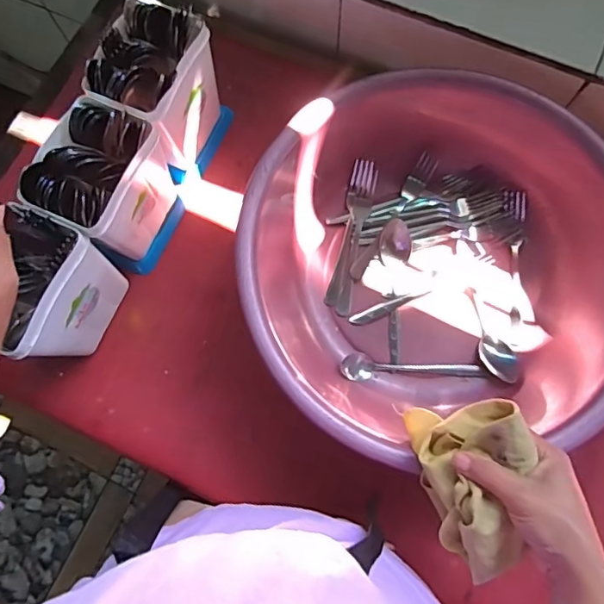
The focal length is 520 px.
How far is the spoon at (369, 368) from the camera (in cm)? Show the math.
Edge pixels: (339, 366), (481, 366)
Actual size across the view ≈ 15.4 cm
Apparent size = 481 - 339 = 142 px
Depth = focal length · actual size / apparent size = 520 · 15.4 / 142 = 56.4 cm
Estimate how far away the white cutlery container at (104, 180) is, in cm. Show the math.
Edge pixels: (40, 141), (171, 213)
Actual size across the view ≈ 15.7 cm
Apparent size = √((171 - 40)² + (213 - 141)²) = 149 px
Depth = focal length · actual size / apparent size = 520 · 15.7 / 149 = 54.8 cm
